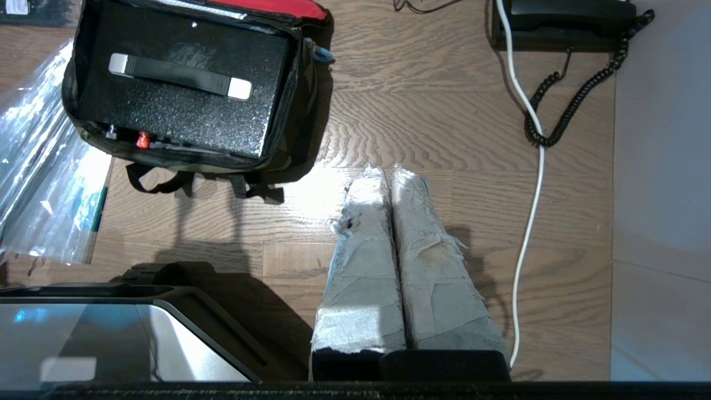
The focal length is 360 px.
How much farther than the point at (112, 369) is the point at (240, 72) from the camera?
Something like 4.2 inches.
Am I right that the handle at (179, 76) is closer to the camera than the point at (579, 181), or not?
yes
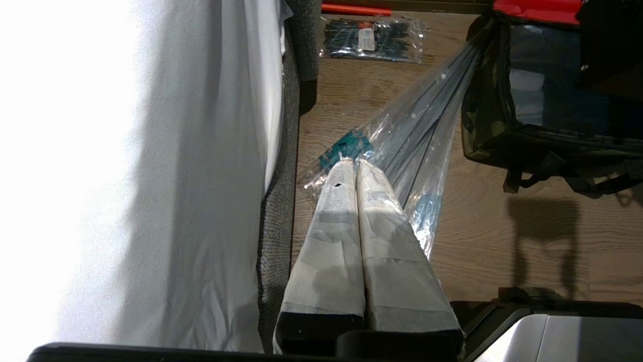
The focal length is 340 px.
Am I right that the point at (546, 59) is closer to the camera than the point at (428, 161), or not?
yes
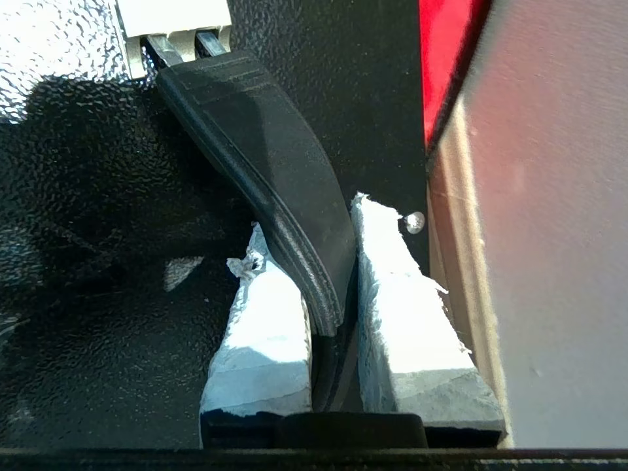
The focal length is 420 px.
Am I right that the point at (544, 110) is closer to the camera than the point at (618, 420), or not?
yes
